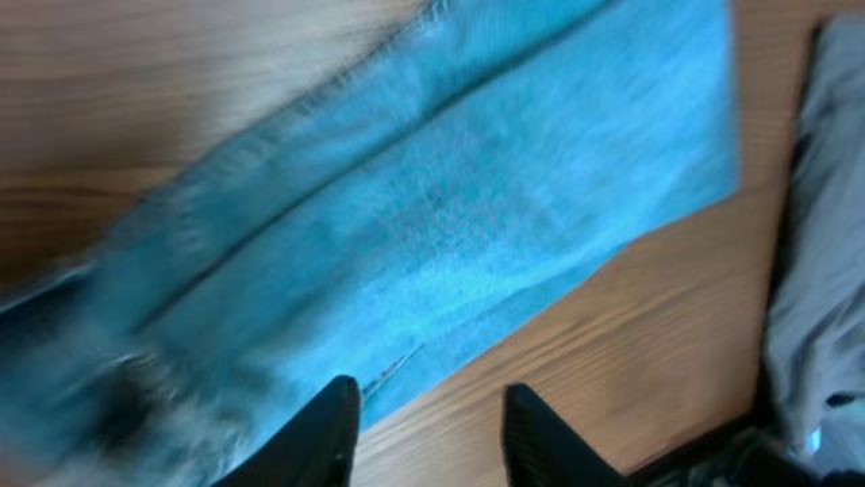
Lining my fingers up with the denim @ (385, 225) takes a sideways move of 0.026 metres to the left.
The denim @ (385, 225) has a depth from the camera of 0.246 metres.
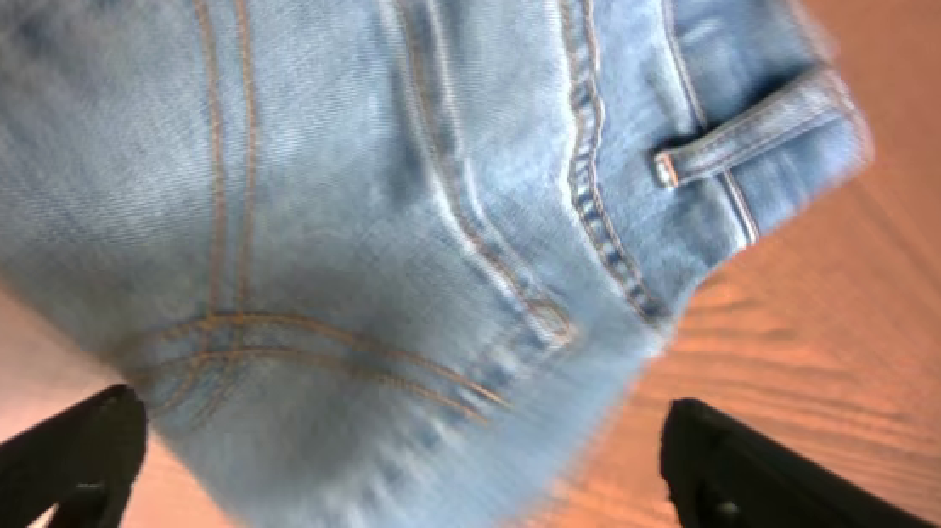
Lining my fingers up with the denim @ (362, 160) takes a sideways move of 0.014 metres to the left.
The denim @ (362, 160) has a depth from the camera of 0.177 metres.
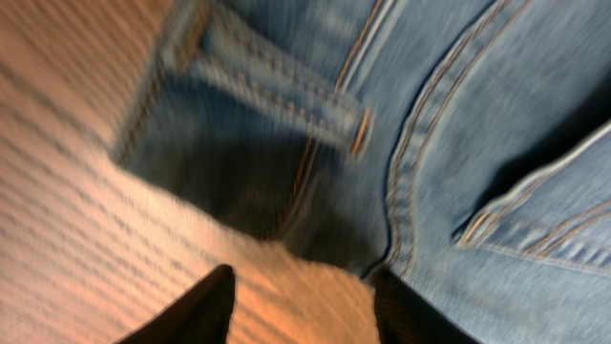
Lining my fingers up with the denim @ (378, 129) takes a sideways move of 0.023 metres to the right.
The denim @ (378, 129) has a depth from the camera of 0.094 metres.
